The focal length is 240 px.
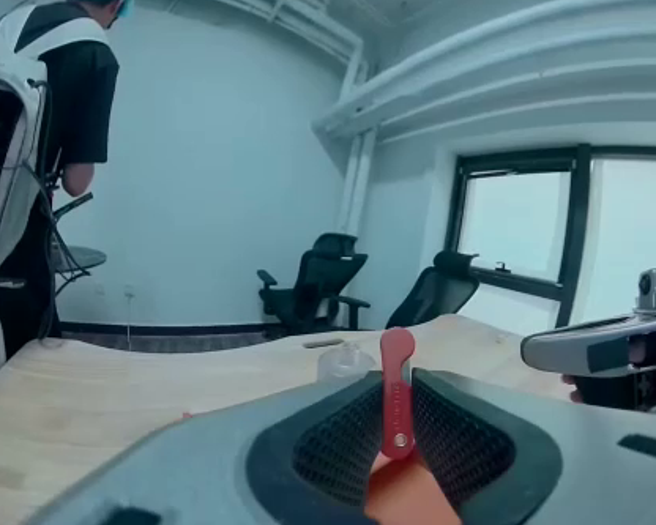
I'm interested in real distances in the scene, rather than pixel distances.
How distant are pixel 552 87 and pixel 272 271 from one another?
7.988 feet

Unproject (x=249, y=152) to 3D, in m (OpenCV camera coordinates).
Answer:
(-0.678, -0.904, 1.910)

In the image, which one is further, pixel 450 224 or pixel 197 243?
pixel 197 243

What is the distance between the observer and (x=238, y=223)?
1989 millimetres

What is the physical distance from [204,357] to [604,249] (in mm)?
1751

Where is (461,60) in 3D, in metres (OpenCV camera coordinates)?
(0.652, -1.105, 0.903)

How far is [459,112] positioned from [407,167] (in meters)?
0.57

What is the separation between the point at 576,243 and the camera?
836 millimetres

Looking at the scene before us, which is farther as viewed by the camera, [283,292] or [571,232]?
[283,292]

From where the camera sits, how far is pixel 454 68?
962 mm

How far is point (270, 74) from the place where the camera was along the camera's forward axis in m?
1.82

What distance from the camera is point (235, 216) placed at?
1966 mm

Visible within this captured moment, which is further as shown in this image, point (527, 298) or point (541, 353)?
point (527, 298)

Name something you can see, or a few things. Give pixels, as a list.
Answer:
- knife [396, 393]

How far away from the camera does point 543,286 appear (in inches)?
40.29

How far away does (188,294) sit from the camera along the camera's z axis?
1895 mm

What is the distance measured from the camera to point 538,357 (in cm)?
11.8

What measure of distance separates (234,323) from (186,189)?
1.16 metres
